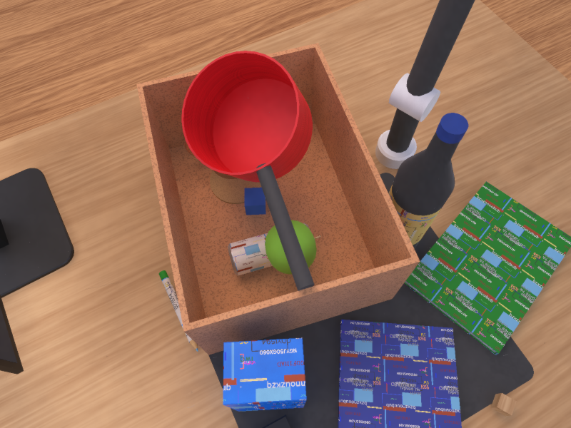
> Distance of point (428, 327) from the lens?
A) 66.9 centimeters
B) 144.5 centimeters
A
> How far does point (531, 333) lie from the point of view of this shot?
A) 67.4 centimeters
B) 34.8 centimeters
A
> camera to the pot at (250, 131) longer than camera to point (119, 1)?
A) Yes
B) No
B
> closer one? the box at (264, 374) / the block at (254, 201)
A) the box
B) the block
A
